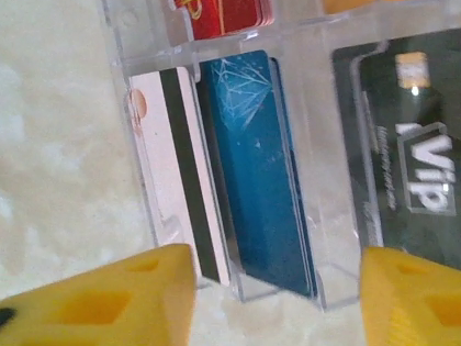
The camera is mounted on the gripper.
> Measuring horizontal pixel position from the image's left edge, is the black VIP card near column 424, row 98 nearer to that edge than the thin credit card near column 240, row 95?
no
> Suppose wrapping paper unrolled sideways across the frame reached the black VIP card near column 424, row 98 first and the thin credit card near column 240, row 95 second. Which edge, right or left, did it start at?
right
